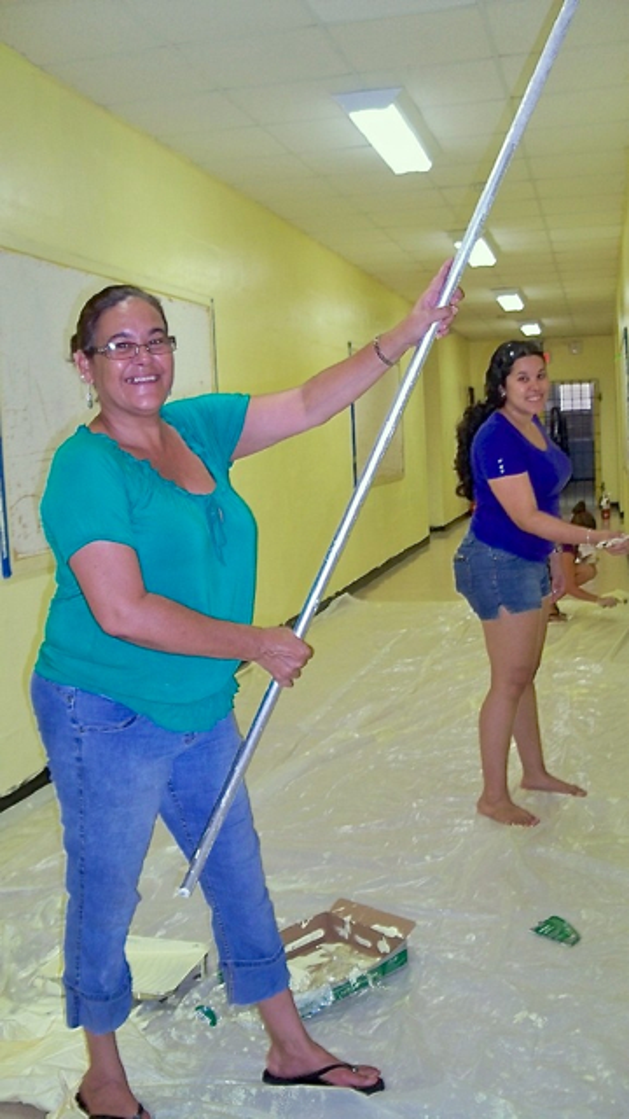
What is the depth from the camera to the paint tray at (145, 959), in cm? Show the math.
Opposite edges: (46, 959), (202, 975)
Real span across the line of sight ≈ 32.6 cm
Span in the image = √((202 − 46)² + (975 − 959)²) = 157 px
Focal length ≈ 1000 px
Distance from the camera = focal length × real span ÷ span in the image = 1000 × 32.6 ÷ 157 = 207.6 cm
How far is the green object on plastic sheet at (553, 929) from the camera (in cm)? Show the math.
Opposite edges: (536, 924), (580, 940)
Real span across the line of sight ≈ 10.1 cm
Span in the image = √((580 − 536)² + (940 − 924)²) = 47 px
Distance from the camera = focal length × real span ÷ span in the image = 1000 × 10.1 ÷ 47 = 214.9 cm
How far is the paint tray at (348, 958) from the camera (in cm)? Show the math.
Opposite edges: (291, 987), (413, 922)
Real span across the line of sight ≈ 29.0 cm
Span in the image = √((413 − 291)² + (987 − 922)²) = 138 px
Distance from the camera = focal length × real span ÷ span in the image = 1000 × 29.0 ÷ 138 = 210.1 cm
